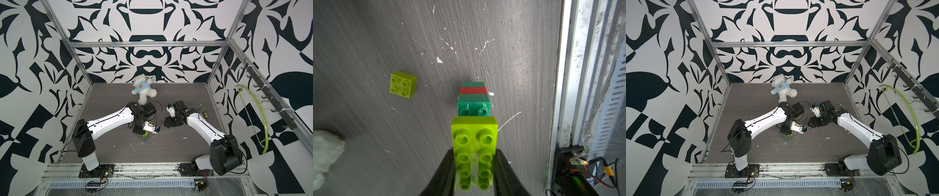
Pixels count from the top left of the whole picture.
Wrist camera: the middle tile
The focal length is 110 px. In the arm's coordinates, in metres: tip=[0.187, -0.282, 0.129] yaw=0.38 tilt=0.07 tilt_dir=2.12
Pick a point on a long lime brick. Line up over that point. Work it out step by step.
Long lime brick: at (474, 135)
Where the gripper would land: (472, 156)
Offset right in the image ≈ 0.002 m
Offset up in the image ≈ 0.032 m
Image right, in the arm's axes = (cos(yaw), sin(yaw)) = (cos(0.38), sin(0.38)) = (0.929, 0.371)
Image up, in the arm's axes = (-sin(yaw), cos(yaw)) = (-0.371, 0.929)
Move = offset right * image right + offset up * image up = 0.002 * (0.929, 0.371) + 0.032 * (-0.371, 0.929) = (-0.010, 0.030) m
New position = tip + move = (0.187, -0.282) + (-0.010, 0.030) = (0.177, -0.252) m
Distance to move = sqrt((-0.010)^2 + 0.030^2) = 0.032 m
Lined up before moving (within 0.02 m)? 0.032 >= 0.02, so no
